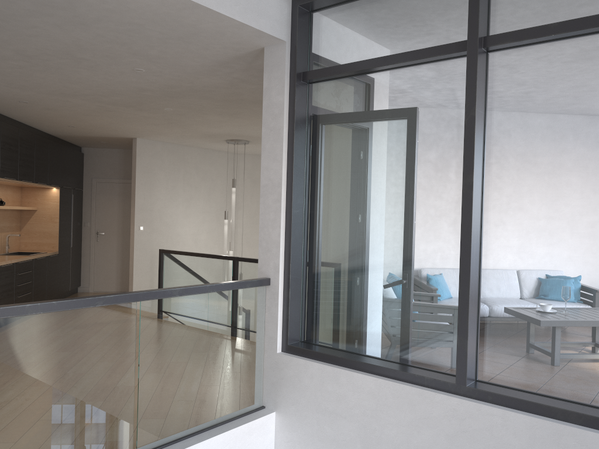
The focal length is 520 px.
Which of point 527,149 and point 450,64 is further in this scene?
point 450,64

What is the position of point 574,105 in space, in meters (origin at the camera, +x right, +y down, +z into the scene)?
(1.34, -0.58, 2.53)

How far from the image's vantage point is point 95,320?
8.48ft

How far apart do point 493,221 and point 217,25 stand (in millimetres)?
2021

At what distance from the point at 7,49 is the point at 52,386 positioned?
270 cm

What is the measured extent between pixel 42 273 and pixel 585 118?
7.58 metres

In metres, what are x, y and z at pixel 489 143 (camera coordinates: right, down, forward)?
(1.02, -0.44, 2.79)

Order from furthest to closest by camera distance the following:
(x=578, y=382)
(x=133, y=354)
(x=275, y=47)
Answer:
1. (x=275, y=47)
2. (x=133, y=354)
3. (x=578, y=382)

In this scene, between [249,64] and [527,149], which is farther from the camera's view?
[249,64]

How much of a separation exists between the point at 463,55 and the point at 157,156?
650 centimetres

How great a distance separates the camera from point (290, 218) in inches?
138

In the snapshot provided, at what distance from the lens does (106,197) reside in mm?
9706

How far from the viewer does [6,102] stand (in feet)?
18.8

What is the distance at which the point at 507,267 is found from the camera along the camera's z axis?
107 inches

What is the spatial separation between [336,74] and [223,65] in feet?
3.74

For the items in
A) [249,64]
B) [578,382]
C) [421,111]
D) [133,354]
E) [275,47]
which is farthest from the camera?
[249,64]

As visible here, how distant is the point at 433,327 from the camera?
2982 mm

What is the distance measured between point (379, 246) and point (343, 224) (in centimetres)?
30

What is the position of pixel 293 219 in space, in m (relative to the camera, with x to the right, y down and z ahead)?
(-0.04, -0.03, 3.51)

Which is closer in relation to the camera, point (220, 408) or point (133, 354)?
point (133, 354)

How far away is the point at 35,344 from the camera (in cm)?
236

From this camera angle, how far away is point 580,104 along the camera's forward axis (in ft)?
8.25

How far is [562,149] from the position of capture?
2.57 m
